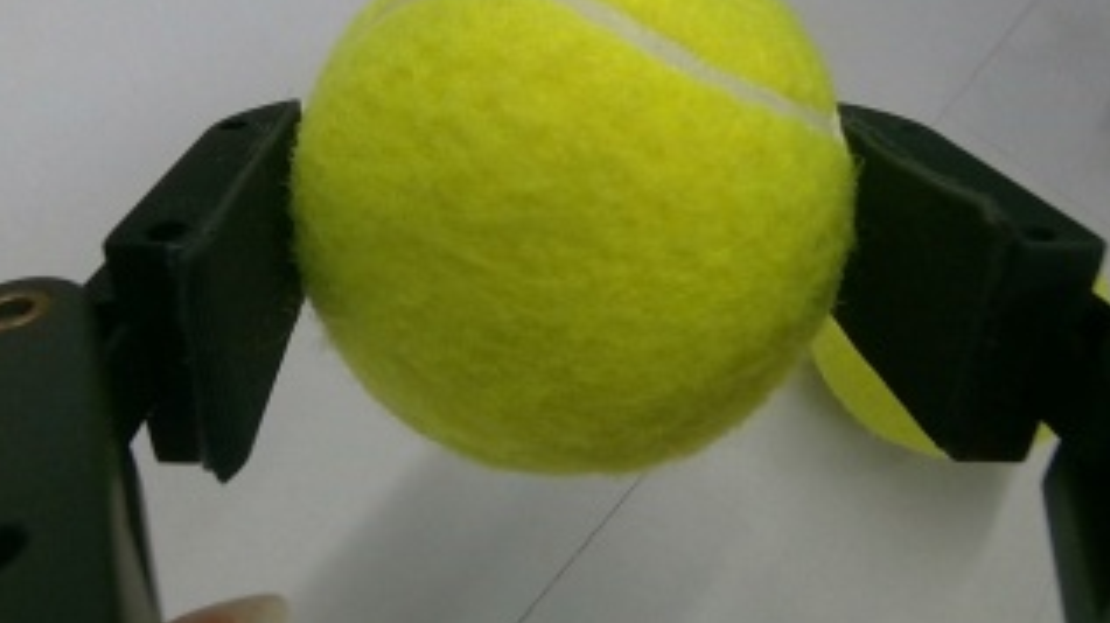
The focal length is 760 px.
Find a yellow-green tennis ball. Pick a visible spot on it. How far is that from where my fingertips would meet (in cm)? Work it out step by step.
Where the fingertips would meet: at (544, 188), depth ≈ 10.8 cm
Yellow-green tennis ball: at (576, 159), depth ≈ 7.7 cm
Ahead = object depth - fingertip depth = 7.7 - 10.8 = -3.1 cm
Right of the fingertips ≈ 0.2 cm
Down from the fingertips ≈ -0.2 cm
Straight-line distance = √(ahead² + right² + down²) = √((-3.1)² + 0.2² + (-0.2)²) = 3.1 cm
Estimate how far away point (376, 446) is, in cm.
18.4
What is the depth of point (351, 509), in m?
0.18
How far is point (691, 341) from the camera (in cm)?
8.1
